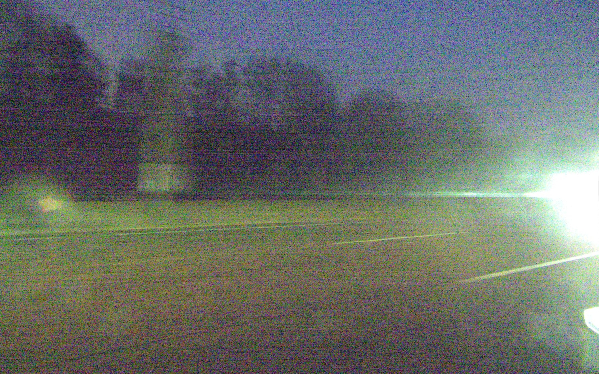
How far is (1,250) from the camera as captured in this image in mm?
6963

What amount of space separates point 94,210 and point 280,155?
38231 millimetres

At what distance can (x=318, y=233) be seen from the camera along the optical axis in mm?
9771

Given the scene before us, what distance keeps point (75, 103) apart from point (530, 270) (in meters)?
56.6

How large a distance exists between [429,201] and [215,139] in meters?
32.3

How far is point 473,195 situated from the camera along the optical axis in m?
23.7

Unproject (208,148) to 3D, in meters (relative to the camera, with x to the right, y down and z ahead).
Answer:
(-12.98, -5.44, 42.93)

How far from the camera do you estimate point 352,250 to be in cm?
742

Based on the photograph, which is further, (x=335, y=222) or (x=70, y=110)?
(x=70, y=110)

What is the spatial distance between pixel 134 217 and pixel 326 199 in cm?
809

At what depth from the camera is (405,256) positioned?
689cm

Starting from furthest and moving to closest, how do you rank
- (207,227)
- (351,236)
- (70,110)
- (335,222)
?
(70,110) → (335,222) → (207,227) → (351,236)

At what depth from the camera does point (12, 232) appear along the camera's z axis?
888cm

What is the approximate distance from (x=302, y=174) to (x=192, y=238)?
40.7 meters

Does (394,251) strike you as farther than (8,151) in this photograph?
No

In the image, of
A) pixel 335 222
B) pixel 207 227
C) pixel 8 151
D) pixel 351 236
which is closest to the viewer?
pixel 351 236

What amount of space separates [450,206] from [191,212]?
1574 cm

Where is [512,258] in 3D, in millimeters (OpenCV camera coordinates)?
(4639, 1463, 6769)

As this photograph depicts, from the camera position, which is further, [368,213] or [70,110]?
[70,110]

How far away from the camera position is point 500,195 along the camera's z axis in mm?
25813

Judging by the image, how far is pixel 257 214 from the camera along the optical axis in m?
12.8

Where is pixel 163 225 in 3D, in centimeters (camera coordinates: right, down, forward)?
(-488, 125, 1088)

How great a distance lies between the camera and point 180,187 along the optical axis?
12.1 meters
